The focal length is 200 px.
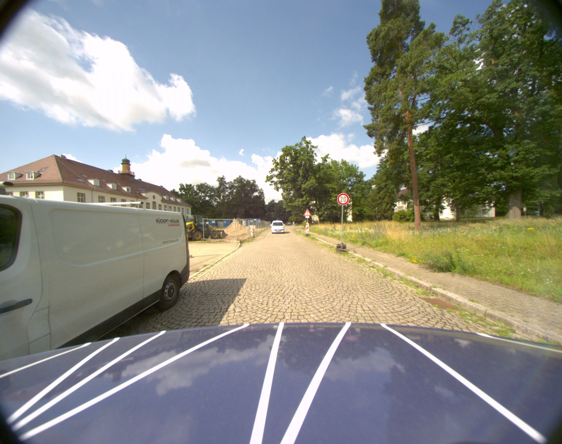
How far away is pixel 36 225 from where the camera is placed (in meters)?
1.84

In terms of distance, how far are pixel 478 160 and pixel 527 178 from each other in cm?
526

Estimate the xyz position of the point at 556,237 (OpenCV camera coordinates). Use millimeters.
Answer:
(14155, 681, 10166)

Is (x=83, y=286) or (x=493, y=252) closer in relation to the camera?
(x=83, y=286)

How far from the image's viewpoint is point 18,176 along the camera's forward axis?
1404 inches

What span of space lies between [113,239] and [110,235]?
0.20ft

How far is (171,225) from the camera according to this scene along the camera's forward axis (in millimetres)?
4057

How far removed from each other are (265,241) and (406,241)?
36.4 feet

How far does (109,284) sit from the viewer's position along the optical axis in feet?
8.23

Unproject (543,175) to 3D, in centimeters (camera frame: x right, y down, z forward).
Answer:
(2817, -527, 2124)

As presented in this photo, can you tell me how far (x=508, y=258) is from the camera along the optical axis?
684 centimetres

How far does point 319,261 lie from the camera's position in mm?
8662

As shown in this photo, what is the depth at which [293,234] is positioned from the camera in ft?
89.7

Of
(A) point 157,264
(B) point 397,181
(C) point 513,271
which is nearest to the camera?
(A) point 157,264

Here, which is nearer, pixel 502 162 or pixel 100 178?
pixel 502 162

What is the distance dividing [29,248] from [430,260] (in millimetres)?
8087

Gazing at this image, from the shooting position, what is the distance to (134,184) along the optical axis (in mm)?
58576

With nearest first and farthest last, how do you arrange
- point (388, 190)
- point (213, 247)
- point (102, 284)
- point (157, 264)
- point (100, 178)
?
1. point (102, 284)
2. point (157, 264)
3. point (213, 247)
4. point (100, 178)
5. point (388, 190)

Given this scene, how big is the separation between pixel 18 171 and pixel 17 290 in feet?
198

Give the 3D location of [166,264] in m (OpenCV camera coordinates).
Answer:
(-2.19, 0.76, 3.75)

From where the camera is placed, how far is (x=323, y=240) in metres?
16.7

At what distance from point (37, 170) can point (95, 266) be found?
57040mm

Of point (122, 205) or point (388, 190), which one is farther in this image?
point (388, 190)
